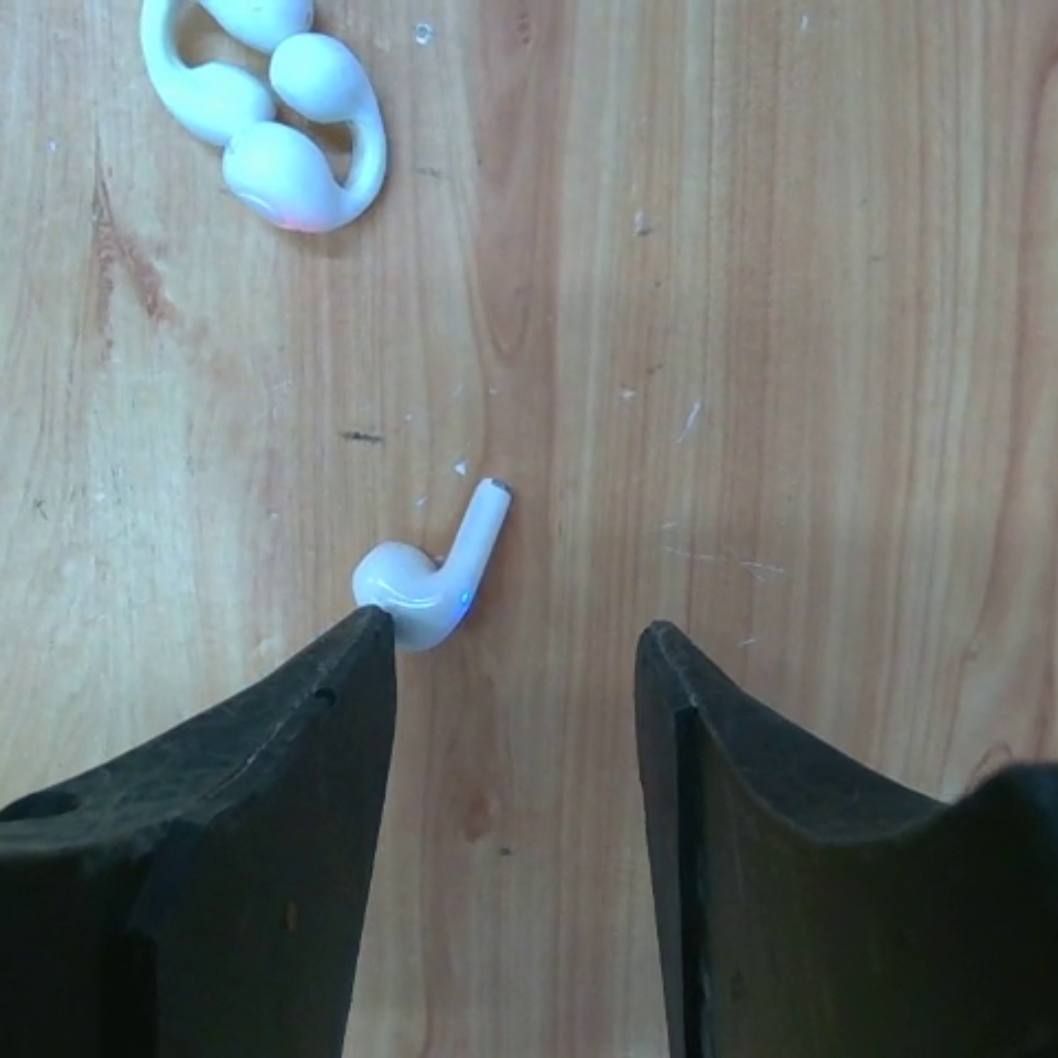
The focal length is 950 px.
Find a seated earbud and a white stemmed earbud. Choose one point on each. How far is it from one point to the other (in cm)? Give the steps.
Seated earbud: at (276, 175), depth ≈ 13.5 cm
White stemmed earbud: at (419, 589), depth ≈ 15.5 cm
Offset across the image ≈ 6.3 cm
Depth offset = 15.5 − 13.5 = 2.0 cm
Straight-line distance = √(offset across the image² + depth offset²) = √(6.3² + 2.0²) = 6.6 cm
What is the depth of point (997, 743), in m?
0.177
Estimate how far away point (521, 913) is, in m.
0.177
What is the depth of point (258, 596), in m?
0.163
